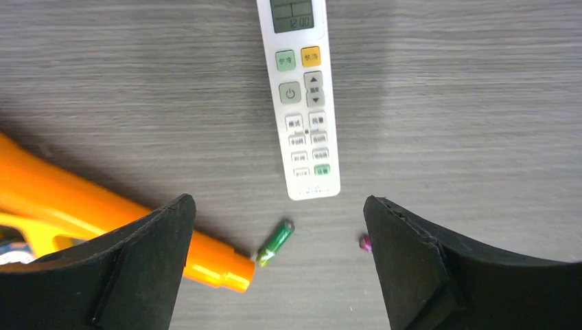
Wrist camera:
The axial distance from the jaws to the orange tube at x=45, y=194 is 0.022 m.
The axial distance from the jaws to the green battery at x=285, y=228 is 0.025 m.
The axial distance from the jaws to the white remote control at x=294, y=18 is 0.076 m.
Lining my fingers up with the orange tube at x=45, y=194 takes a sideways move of 0.149 m to the left.
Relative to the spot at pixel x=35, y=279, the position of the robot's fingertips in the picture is higher.
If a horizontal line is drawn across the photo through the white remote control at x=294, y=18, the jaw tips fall below it.
